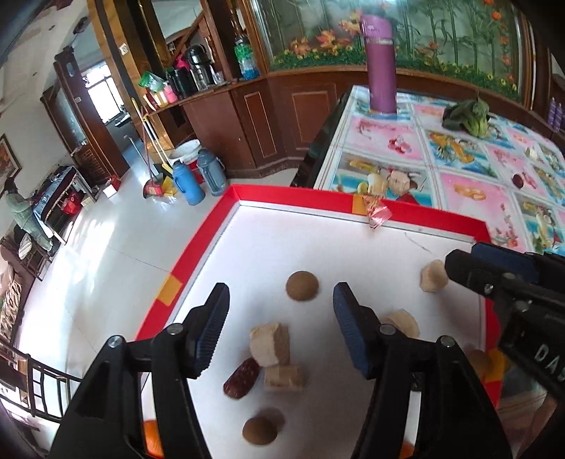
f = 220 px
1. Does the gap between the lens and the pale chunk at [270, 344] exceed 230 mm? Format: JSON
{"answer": false}
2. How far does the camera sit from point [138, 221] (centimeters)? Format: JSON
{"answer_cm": 165.2}
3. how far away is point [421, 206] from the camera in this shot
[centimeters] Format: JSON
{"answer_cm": 15.4}
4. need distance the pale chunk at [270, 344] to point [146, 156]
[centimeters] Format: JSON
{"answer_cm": 220.7}
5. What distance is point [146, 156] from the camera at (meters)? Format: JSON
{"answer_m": 1.722}
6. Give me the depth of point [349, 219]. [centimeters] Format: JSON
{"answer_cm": 19.2}
